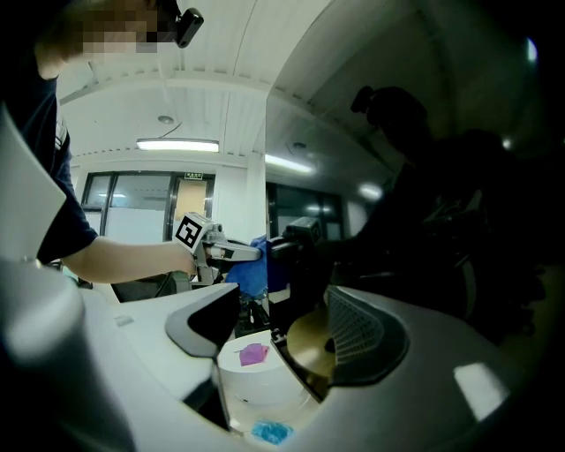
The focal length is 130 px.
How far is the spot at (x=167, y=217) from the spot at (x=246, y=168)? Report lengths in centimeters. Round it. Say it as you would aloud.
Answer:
One hundred ninety-one centimetres
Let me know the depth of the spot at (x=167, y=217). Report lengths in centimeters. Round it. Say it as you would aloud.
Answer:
Two hundred seventeen centimetres
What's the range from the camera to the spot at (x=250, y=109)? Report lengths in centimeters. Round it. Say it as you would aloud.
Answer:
One hundred forty-six centimetres
